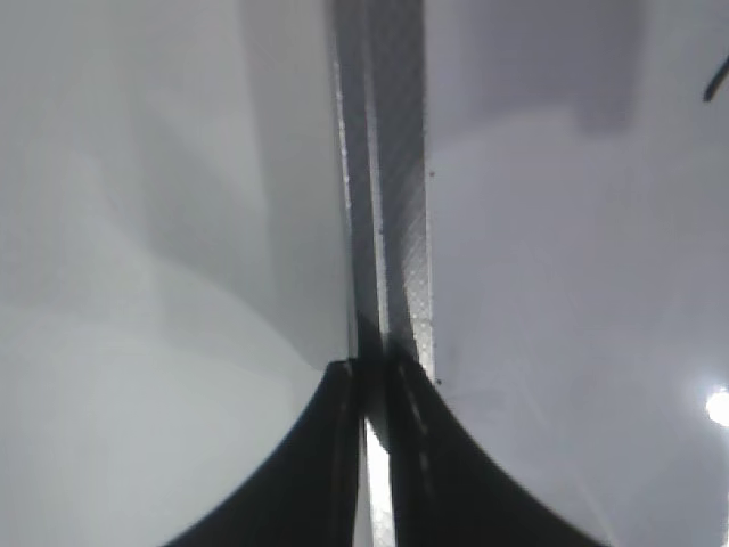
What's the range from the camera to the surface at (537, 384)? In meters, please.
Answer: Roughly 0.147 m.
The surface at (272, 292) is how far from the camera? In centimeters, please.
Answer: It's roughly 13.9 cm from the lens.
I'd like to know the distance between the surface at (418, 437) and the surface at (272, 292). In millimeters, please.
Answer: Roughly 64 mm.
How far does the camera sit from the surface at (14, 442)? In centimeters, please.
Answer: Approximately 14.7 cm.
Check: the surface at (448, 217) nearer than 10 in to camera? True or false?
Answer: true
